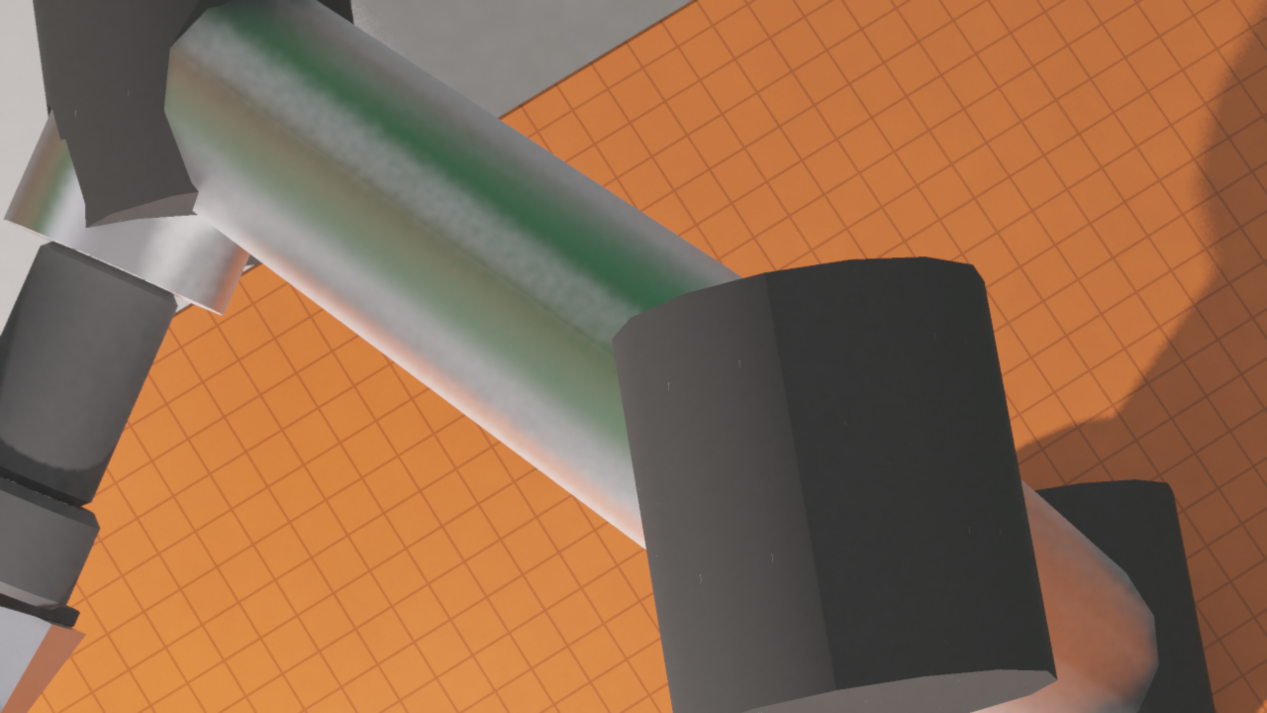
Need the farther of pixel (x=509, y=20) and pixel (x=498, y=509) from the camera. Pixel (x=509, y=20), by depth.
Of pixel (x=806, y=174) and pixel (x=79, y=480), which is a longer way from the camera? Pixel (x=806, y=174) is farther.
Measure the straight-line distance from pixel (x=880, y=629) to pixel (x=302, y=683). Around 0.61 m, point to point.
Need depth of pixel (x=880, y=629) from the camera. 1.04 m, roughly.
Find the distance between pixel (x=302, y=683) and the camera. It's roughly 1.62 m from the lens.
What's the camera's distance to pixel (x=97, y=496)? 1.63 m, roughly.
how far pixel (x=806, y=174) from pixel (x=509, y=20) It's about 0.84 m.
